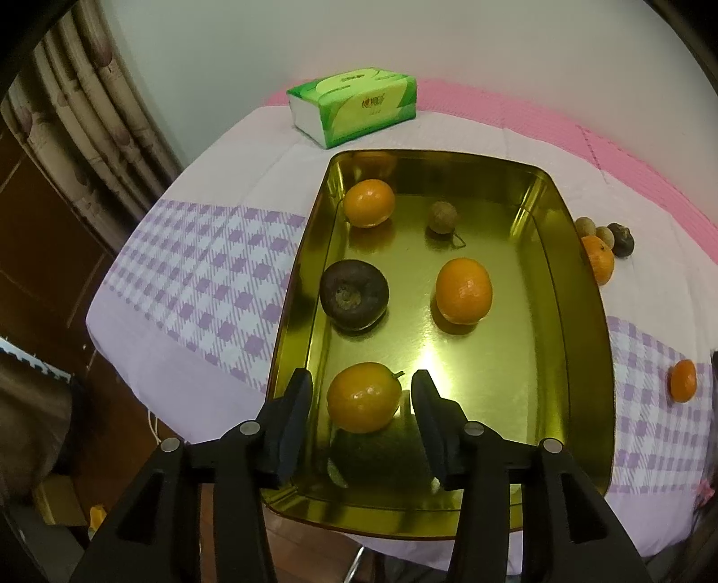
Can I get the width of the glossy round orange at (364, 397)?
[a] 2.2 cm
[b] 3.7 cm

[b]

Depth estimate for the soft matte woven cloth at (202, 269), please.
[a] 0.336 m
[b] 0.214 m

[b]

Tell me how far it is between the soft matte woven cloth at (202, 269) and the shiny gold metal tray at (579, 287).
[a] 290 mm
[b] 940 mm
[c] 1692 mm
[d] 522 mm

[a]

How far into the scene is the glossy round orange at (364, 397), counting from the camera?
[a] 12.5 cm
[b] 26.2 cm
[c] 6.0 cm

[a]

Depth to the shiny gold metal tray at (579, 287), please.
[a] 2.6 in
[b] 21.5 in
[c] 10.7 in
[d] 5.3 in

[d]

